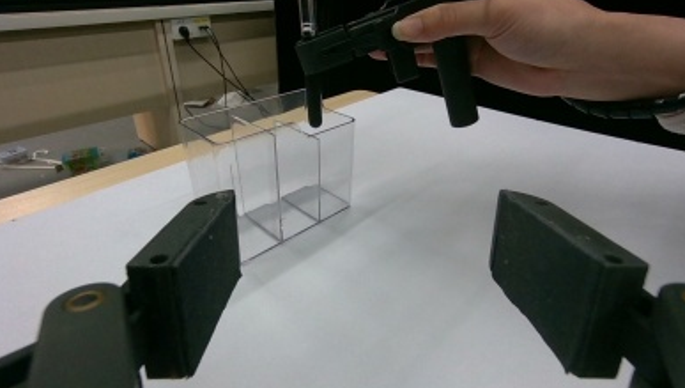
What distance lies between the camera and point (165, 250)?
6.8cm

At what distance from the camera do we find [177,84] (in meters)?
1.589

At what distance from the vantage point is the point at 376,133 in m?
0.527

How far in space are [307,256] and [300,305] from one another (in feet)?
0.168

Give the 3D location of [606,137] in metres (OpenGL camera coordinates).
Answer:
(0.354, 0.076, -0.517)

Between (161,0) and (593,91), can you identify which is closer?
(593,91)

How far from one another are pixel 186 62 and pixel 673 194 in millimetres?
1635

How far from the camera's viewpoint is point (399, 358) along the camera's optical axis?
0.753ft

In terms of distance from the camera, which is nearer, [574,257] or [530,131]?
[574,257]

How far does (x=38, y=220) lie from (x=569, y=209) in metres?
0.493

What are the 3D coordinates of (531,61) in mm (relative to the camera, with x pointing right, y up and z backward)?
(127, 89, -258)

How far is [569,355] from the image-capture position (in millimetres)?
74

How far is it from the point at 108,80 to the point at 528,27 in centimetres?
159.3

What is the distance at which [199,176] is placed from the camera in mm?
282

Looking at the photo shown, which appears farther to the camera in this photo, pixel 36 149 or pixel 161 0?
pixel 36 149

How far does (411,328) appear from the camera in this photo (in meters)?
0.249

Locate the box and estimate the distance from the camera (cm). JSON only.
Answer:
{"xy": [269, 179], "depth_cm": 27.7}

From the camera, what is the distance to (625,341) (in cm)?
6.8
